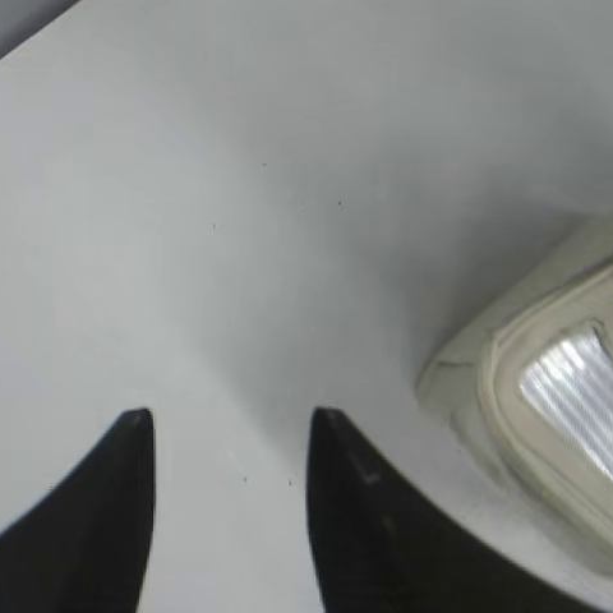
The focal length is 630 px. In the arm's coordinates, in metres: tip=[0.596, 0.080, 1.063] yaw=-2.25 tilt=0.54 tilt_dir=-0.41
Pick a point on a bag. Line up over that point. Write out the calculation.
Bag: pixel (549, 383)
Where the gripper would land: (290, 401)
Gap right in the image ~ 0.111 m
Gap up in the image ~ 0.014 m
Image right, in the arm's axes = (cos(yaw), sin(yaw)) = (cos(-2.25), sin(-2.25)) = (-0.628, -0.778)
Image up, in the arm's axes = (-sin(yaw), cos(yaw)) = (0.778, -0.628)
Move = gap right * image right + gap up * image up = 0.111 * (-0.628, -0.778) + 0.014 * (0.778, -0.628) = (-0.059, -0.095) m
New position = tip + move = (0.596, 0.080) + (-0.059, -0.095) = (0.537, -0.015) m
Length of the move = sqrt((-0.059)**2 + (-0.095)**2) = 0.112 m
Lined up before the move (within 0.02 m)? 0.112 >= 0.02, so no
